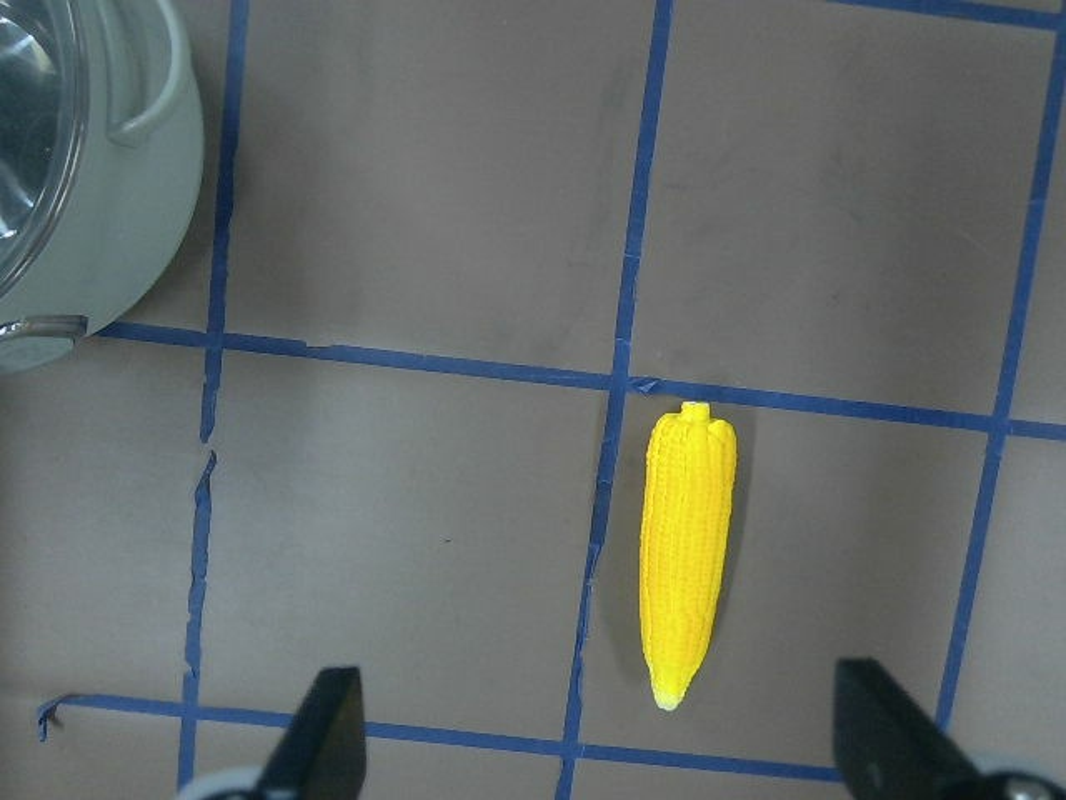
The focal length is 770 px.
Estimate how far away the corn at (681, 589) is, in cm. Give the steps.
True size ≈ 18.5 cm
Edge pixels: (672, 709), (695, 403)
Size in pixels = √((695 − 672)² + (709 − 403)²) = 307 px
Distance = focal length × true size ÷ size in pixels = 770 × 18.5 ÷ 307 = 46.4 cm
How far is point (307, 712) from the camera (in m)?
0.127
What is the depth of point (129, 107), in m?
0.339
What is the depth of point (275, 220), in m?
0.451
